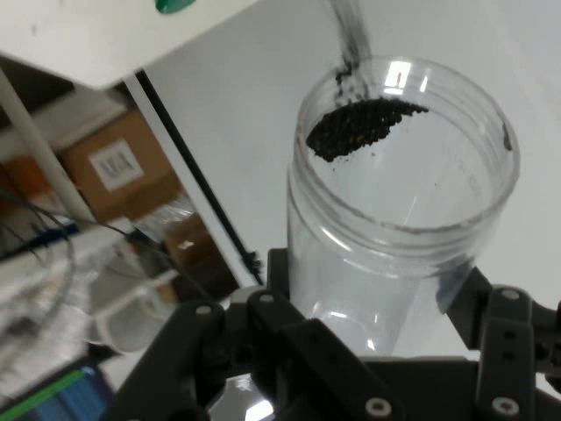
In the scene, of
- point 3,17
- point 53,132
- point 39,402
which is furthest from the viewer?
point 53,132

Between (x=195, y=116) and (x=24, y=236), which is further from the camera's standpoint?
(x=24, y=236)

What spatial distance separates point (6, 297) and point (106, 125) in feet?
2.009

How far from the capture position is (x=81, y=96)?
117.8cm

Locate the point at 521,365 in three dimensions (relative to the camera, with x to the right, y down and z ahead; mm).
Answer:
(49, 31, 108)

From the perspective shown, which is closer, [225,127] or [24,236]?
[225,127]

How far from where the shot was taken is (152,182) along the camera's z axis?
132.6 centimetres

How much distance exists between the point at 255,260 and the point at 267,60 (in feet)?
1.381

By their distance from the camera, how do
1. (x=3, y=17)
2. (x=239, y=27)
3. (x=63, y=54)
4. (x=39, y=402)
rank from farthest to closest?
(x=239, y=27)
(x=39, y=402)
(x=63, y=54)
(x=3, y=17)

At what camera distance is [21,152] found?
1.173 meters

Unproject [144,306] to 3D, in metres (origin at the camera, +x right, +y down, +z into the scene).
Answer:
(-0.632, 0.447, 2.459)

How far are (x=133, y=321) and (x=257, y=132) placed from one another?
1585 mm

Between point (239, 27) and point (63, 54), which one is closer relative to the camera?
point (63, 54)

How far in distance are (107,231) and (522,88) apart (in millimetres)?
855

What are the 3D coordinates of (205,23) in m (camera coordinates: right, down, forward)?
(-0.110, -0.272, 0.775)

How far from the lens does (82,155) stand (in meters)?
1.324

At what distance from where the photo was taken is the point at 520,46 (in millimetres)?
1007

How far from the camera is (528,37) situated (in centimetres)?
100.0

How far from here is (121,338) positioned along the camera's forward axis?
234.7 centimetres

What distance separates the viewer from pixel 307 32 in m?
1.058

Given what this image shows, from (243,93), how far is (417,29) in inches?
14.28

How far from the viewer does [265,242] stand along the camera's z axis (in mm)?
1168
